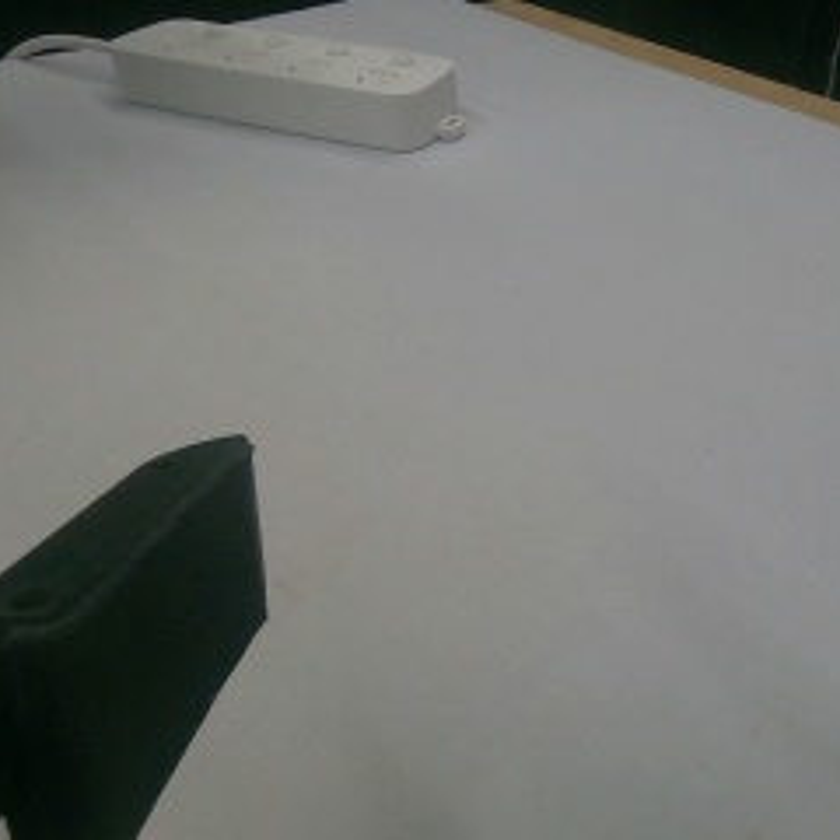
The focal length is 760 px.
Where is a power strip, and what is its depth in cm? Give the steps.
Position in the image: (288, 71)
Edges: (111, 58), (458, 109)
Apparent span = √((458 - 111)² + (109 - 58)²) = 351 px
True span ≈ 20.1 cm
Depth = focal length × true span / apparent span = 760 × 20.1 / 351 = 43.5 cm
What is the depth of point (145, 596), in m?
0.066
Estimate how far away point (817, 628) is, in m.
0.196
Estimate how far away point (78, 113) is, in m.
0.434
